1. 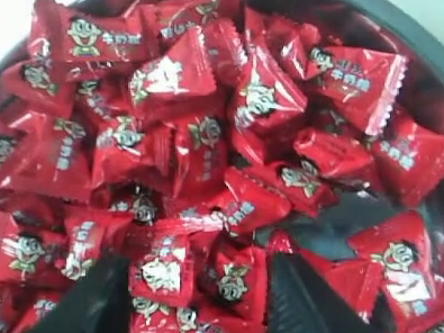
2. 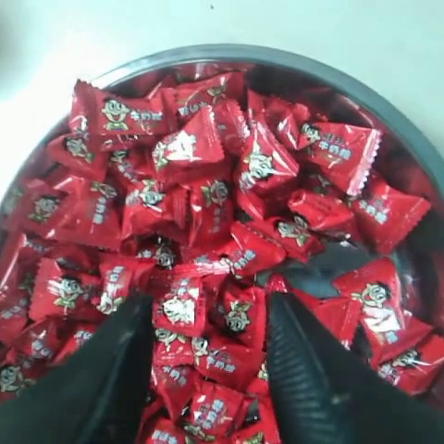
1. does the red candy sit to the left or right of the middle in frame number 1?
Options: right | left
right
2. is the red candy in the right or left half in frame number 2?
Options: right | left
right
